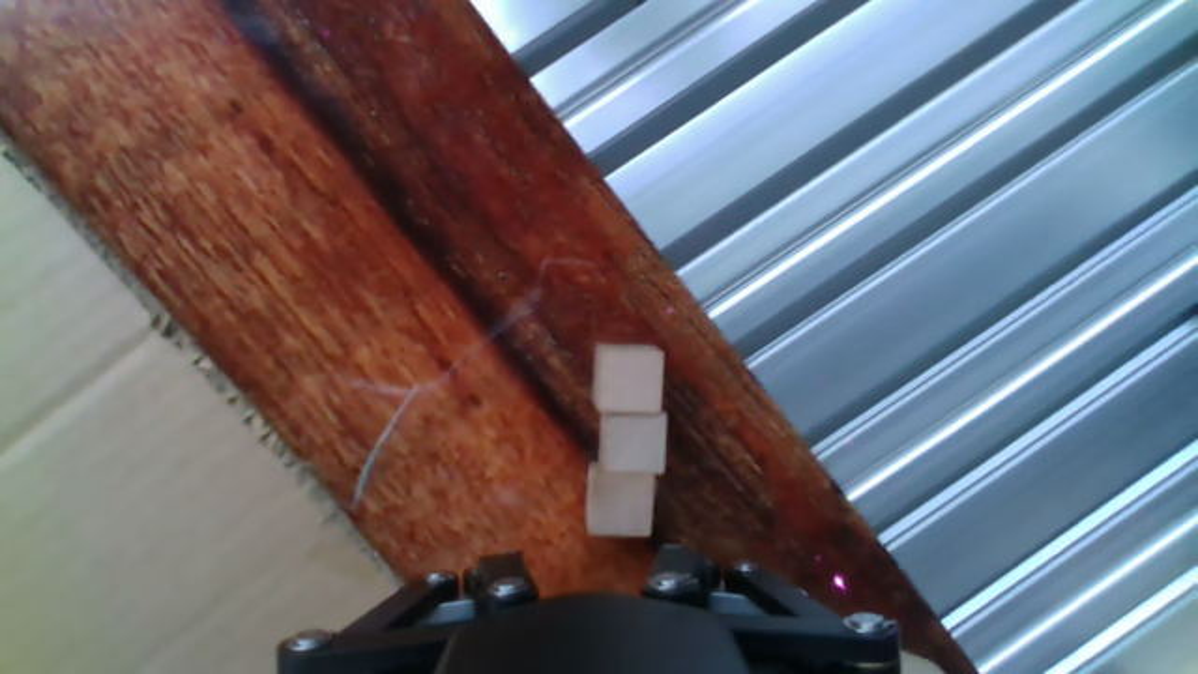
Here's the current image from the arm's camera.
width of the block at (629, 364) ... 0.9 inches
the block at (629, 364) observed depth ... 10.3 inches
